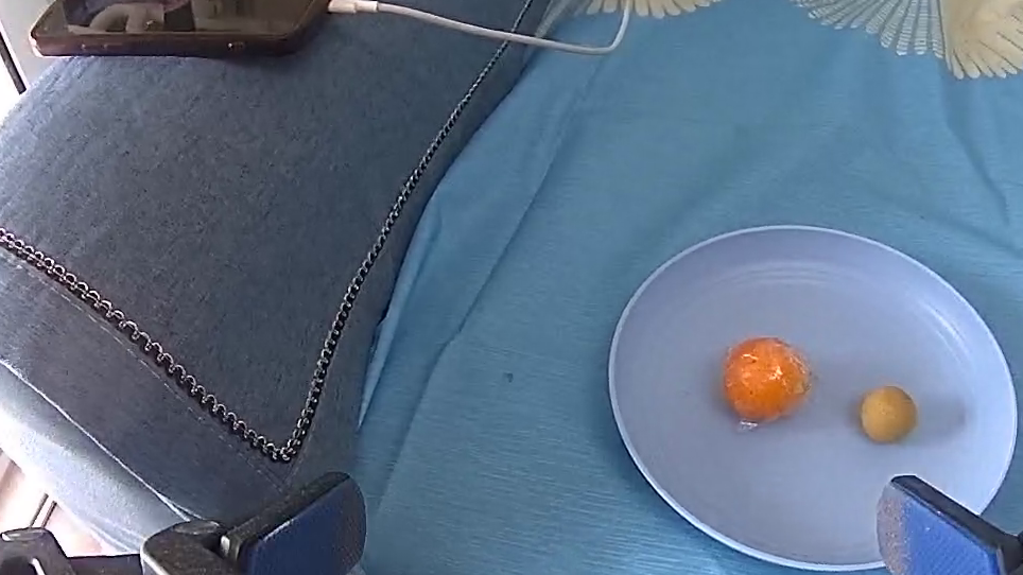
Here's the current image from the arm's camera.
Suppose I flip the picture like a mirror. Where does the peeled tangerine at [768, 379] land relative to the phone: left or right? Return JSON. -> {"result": "left"}
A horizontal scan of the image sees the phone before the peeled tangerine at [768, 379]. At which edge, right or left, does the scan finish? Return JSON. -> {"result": "right"}
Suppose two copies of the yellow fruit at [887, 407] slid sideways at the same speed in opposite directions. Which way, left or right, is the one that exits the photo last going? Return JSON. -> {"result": "left"}
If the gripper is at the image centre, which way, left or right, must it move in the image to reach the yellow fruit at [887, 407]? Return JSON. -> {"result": "right"}
